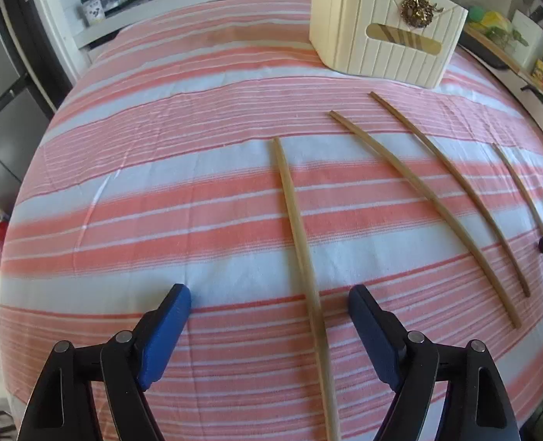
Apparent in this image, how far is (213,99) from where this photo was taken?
0.183 m

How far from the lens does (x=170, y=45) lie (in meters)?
0.255

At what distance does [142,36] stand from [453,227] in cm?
54.2

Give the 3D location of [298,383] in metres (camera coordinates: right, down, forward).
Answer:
(0.013, 0.077, 0.094)

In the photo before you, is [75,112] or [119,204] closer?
[119,204]

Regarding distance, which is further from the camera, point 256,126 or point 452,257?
point 256,126

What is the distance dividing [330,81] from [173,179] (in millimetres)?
169

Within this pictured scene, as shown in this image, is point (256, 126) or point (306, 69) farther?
point (306, 69)

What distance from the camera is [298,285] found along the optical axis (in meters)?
0.117

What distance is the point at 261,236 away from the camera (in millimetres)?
129

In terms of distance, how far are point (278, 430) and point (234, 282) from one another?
8.1cm

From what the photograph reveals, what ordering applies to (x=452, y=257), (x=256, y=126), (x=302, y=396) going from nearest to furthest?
1. (x=302, y=396)
2. (x=452, y=257)
3. (x=256, y=126)

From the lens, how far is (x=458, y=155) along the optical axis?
0.528ft

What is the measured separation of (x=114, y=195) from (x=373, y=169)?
18.1cm

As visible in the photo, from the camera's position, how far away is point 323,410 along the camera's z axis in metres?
0.086

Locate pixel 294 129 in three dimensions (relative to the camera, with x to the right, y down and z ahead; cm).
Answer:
(1.7, -6.7, 16.5)

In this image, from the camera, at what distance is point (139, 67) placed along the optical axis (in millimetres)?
228

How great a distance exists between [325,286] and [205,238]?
6.9 cm

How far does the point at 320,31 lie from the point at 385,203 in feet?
0.694

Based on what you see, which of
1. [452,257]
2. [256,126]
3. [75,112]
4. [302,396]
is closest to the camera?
[302,396]

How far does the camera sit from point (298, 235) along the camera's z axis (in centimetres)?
12.9

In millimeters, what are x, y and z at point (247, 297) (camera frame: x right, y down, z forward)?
(-12, 38, 114)

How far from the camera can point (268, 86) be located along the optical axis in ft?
0.627
